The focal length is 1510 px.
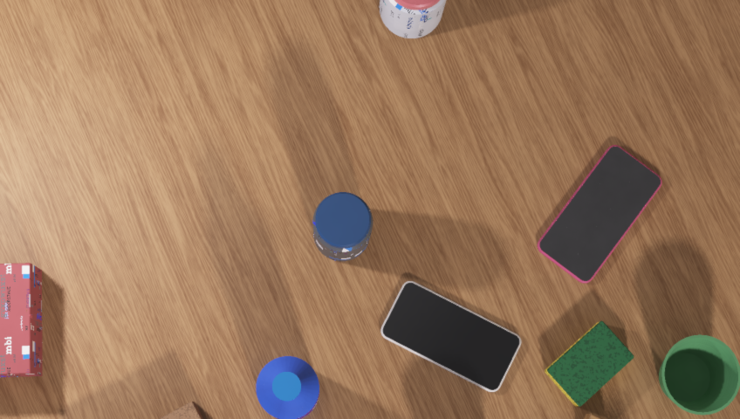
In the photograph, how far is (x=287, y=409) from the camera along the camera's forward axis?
62.56 inches

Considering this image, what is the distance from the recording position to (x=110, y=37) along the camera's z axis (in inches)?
70.05

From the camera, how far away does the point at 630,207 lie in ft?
5.775

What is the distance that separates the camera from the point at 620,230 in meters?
1.756

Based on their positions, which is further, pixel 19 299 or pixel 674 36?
pixel 674 36

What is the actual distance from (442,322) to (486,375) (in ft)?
0.257

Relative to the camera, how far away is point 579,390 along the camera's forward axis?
1.708 meters

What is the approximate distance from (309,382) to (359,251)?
0.180 meters

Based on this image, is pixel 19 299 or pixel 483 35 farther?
pixel 483 35

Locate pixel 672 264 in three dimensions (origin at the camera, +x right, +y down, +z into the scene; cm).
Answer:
(35.3, 6.4, 176.0)

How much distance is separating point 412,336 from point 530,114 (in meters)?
0.298

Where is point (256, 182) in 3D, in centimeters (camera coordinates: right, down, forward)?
(-13.3, -3.1, 175.9)

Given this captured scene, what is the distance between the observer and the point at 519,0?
1.802 meters

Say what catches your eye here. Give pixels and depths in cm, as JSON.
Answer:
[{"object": "phone", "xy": [599, 214], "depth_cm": 175.8}, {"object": "bottle", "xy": [288, 388], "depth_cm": 155.8}]

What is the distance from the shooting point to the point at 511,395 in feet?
5.679

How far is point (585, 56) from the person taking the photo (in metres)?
1.794

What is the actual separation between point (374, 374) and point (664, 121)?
1.492 ft
